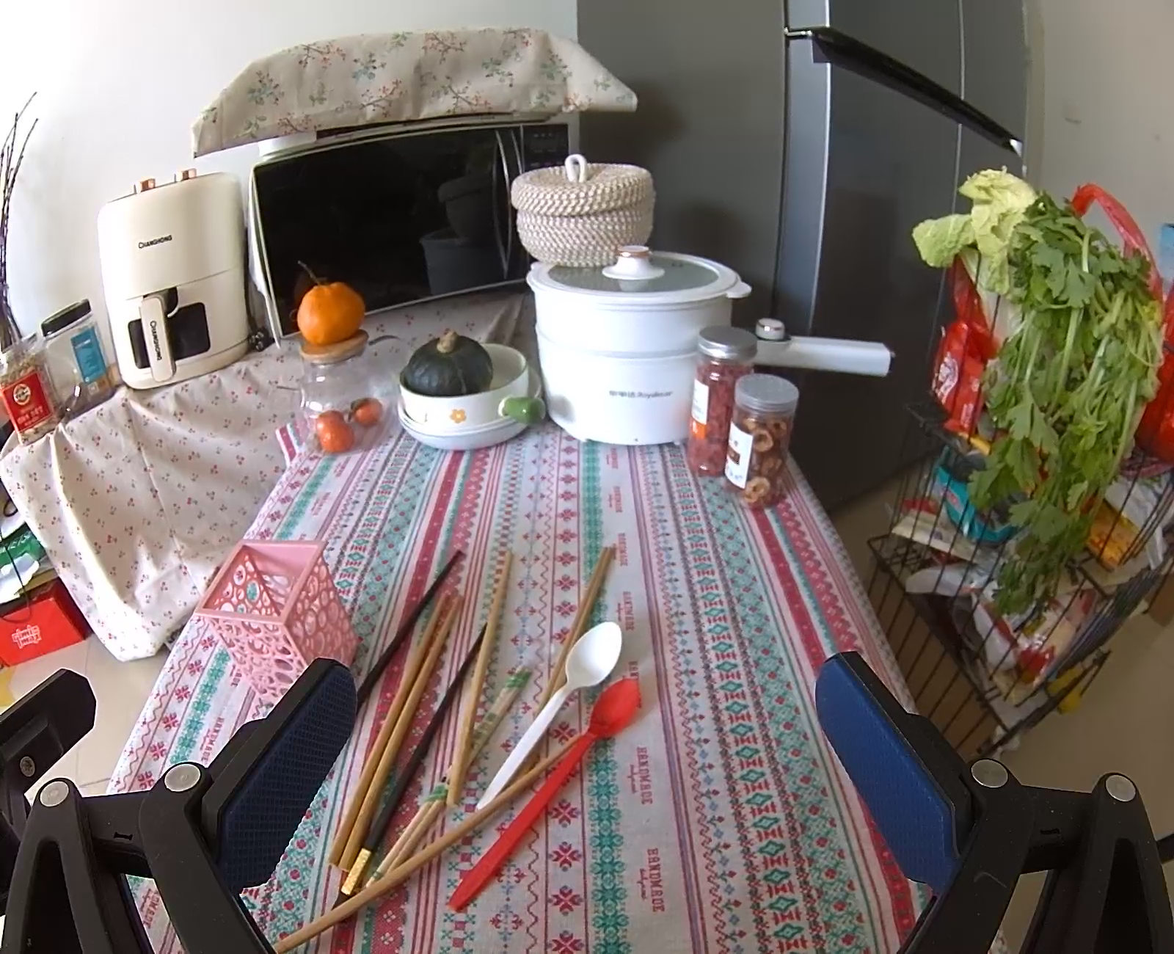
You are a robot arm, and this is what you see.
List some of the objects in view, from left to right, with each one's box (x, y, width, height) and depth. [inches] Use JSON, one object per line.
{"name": "white air fryer", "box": [98, 170, 151, 218], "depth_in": 20.7}
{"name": "pink pen holder", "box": [195, 540, 163, 162], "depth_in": 14.6}
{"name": "wooden chopstick", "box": [274, 743, 299, 211], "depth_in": 9.2}
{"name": "glass jar", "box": [301, 331, 89, 123], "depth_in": 25.0}
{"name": "orange fruit", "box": [315, 410, 40, 44], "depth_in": 23.8}
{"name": "wooden chopstick", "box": [328, 595, 121, 275], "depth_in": 9.5}
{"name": "black chopstick", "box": [335, 625, 151, 281], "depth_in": 10.3}
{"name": "wooden chopstick", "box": [342, 594, 120, 276], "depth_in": 10.8}
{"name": "white bowl", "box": [396, 371, 145, 80], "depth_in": 23.6}
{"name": "dark green pumpkin", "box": [400, 331, 93, 66], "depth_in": 22.8}
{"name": "white bowl", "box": [400, 343, 144, 91], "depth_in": 22.5}
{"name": "wooden chopstick", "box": [447, 550, 66, 257], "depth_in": 11.5}
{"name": "red plastic spoon", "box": [448, 677, 192, 234], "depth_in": 13.2}
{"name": "white plastic spoon", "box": [477, 621, 145, 189], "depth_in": 14.7}
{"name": "woven basket", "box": [511, 155, 144, 112], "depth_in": 21.1}
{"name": "glass jar", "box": [686, 326, 70, 150], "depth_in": 19.3}
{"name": "glass jar", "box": [725, 374, 74, 135], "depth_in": 18.6}

